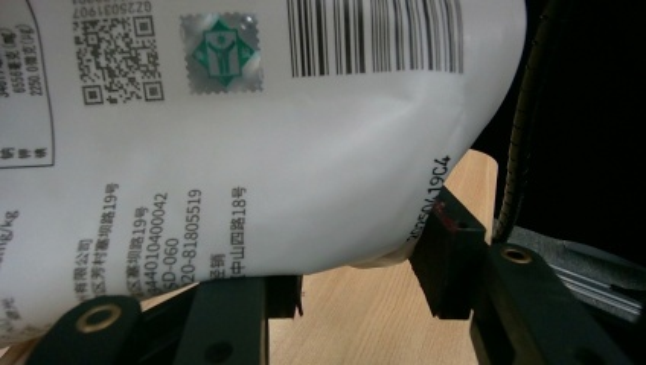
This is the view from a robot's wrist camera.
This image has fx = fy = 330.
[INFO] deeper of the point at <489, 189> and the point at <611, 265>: point at <611, 265>
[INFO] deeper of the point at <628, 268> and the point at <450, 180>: point at <628, 268>
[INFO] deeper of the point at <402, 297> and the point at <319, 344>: point at <402, 297>
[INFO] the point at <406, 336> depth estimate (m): 0.19
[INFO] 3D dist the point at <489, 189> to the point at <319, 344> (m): 0.24
